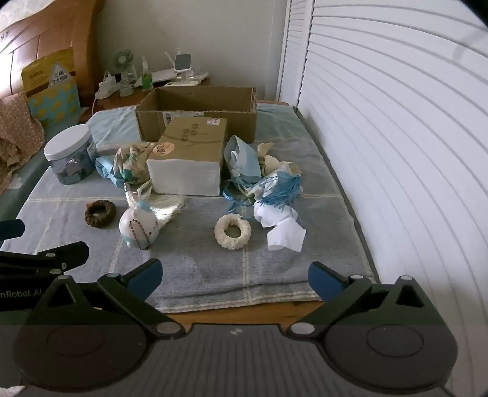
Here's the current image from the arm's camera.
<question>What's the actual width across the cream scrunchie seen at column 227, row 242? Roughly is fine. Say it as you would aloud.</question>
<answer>Forty-four millimetres</answer>
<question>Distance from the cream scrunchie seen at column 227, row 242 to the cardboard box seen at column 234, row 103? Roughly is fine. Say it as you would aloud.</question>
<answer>Three hundred fifty-one millimetres</answer>
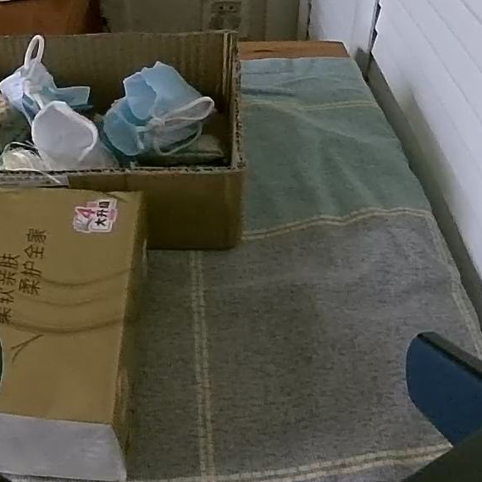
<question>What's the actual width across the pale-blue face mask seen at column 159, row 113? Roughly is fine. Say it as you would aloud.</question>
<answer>Forty-eight millimetres</answer>
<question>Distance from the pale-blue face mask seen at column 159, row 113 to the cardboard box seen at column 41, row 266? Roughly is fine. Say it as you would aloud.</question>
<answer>One hundred twenty-two millimetres</answer>
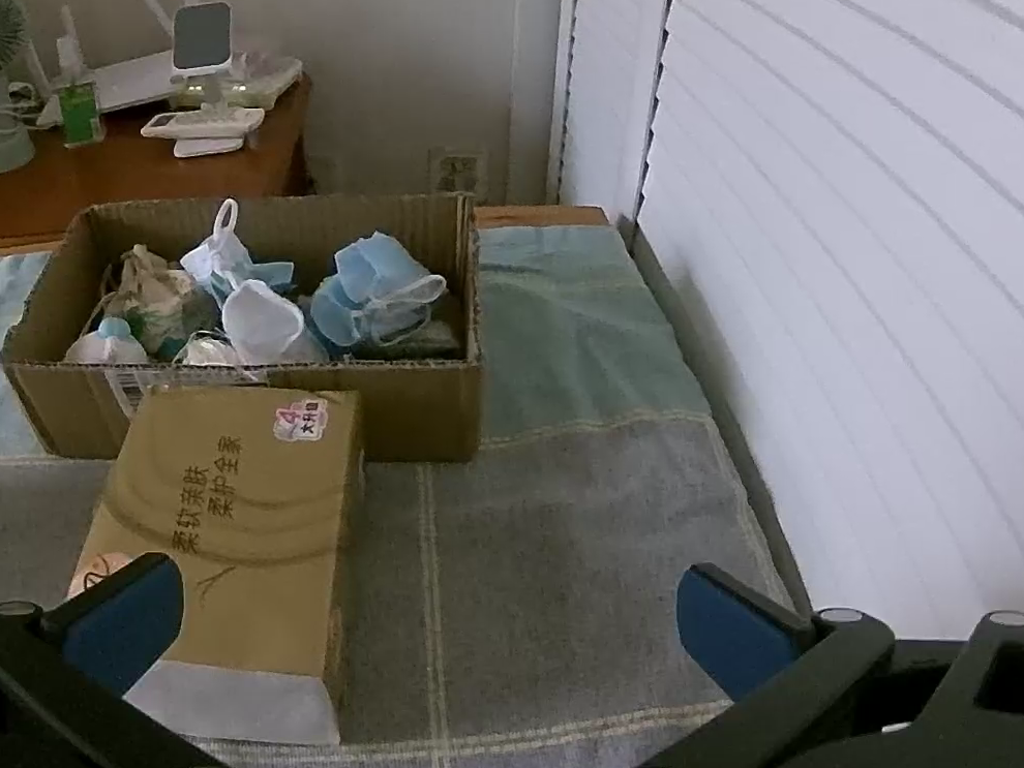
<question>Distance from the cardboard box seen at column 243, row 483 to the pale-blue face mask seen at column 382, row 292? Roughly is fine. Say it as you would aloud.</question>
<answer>One hundred twenty-four millimetres</answer>
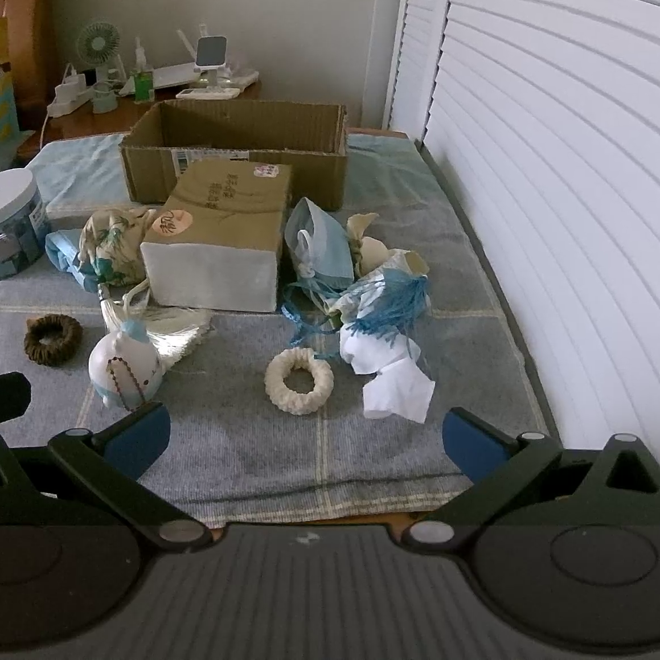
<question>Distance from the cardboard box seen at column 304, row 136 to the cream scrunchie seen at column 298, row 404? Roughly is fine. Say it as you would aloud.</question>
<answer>Three hundred fifty-three millimetres</answer>
